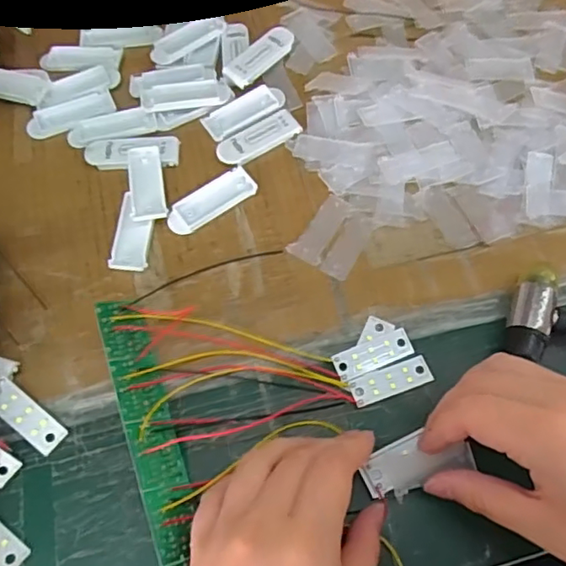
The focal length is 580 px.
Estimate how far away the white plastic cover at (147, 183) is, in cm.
35.8
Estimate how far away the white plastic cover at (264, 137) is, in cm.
37.8
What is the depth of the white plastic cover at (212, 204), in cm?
36.1
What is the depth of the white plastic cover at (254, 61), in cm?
40.6
